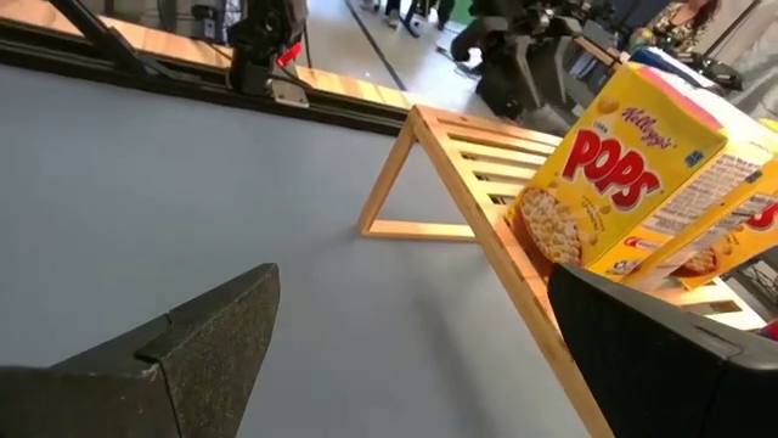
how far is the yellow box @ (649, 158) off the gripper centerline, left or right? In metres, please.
0.120 to the right
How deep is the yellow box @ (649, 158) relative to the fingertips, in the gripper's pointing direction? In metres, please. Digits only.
0.096
